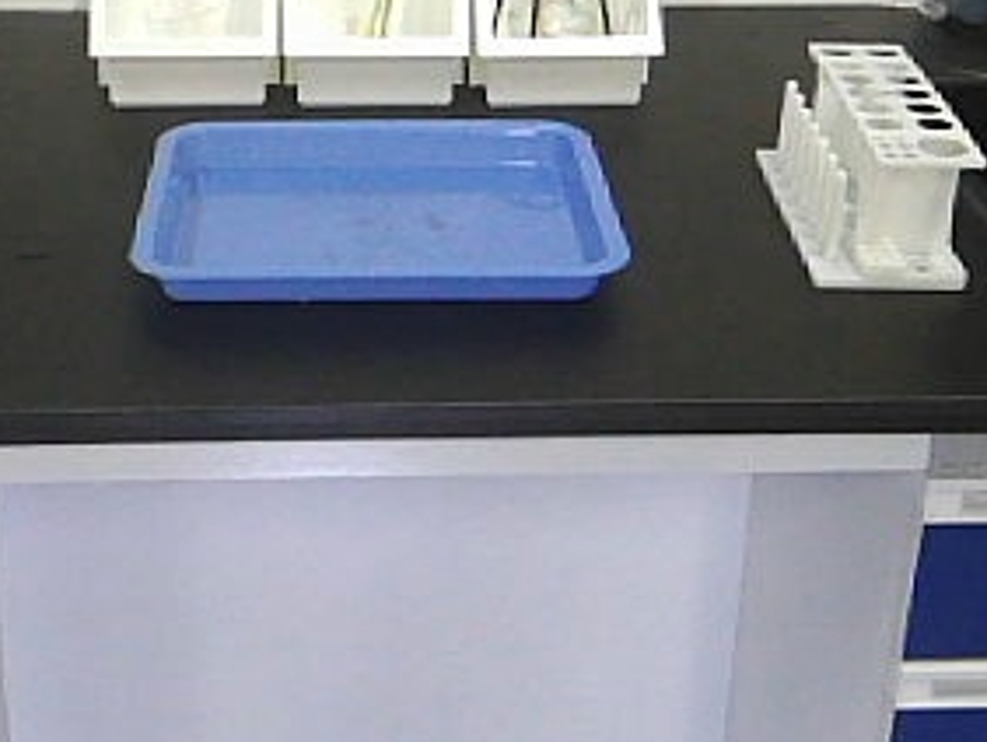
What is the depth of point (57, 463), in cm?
105.7
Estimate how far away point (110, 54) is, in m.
1.413
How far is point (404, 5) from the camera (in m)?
1.564
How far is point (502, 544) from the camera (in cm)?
150.9
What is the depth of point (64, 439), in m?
1.034
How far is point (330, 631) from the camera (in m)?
1.551
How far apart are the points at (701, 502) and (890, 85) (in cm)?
42.5
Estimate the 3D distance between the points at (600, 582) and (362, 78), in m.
0.495
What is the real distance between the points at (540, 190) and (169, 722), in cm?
63.3
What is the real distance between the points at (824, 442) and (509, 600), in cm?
53.6
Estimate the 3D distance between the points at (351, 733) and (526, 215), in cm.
58.9
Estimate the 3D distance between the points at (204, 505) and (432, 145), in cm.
38.6
